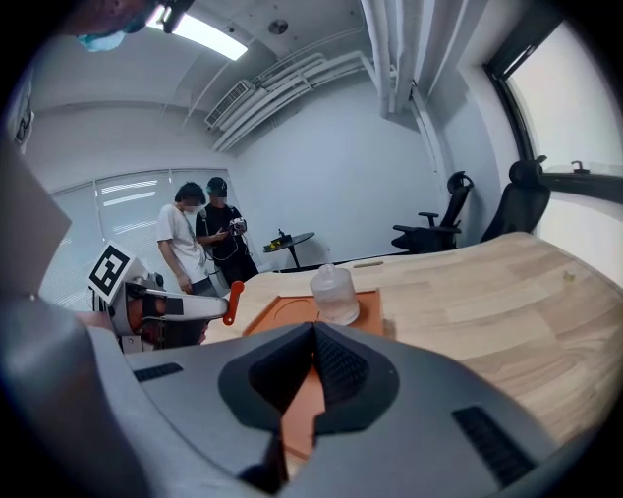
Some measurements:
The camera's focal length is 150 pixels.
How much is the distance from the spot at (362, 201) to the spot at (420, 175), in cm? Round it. About 83 cm
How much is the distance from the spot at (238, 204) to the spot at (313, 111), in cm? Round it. About 210 cm
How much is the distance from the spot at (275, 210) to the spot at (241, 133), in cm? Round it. About 143 cm
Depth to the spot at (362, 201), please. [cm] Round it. About 192 cm
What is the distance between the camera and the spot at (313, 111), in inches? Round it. About 68 in
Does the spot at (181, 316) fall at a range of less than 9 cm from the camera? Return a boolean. False
